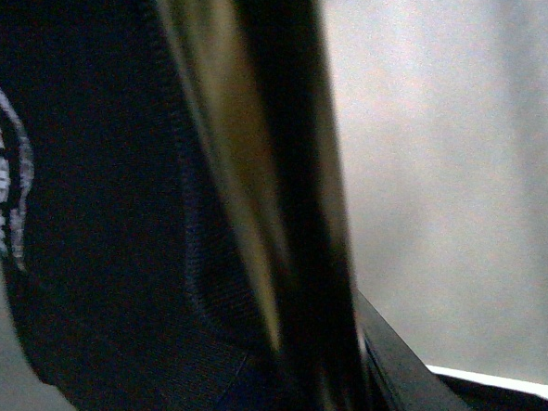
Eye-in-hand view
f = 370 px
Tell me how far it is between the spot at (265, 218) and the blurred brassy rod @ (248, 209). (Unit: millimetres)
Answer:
6 mm
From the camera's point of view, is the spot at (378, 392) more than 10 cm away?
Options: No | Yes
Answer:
No
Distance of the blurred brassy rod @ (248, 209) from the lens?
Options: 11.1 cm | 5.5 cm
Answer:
11.1 cm
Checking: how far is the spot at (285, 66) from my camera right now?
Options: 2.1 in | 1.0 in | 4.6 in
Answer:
4.6 in
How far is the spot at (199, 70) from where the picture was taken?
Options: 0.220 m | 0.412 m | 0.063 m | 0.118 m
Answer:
0.118 m
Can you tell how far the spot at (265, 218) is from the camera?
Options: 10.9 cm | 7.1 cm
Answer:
10.9 cm
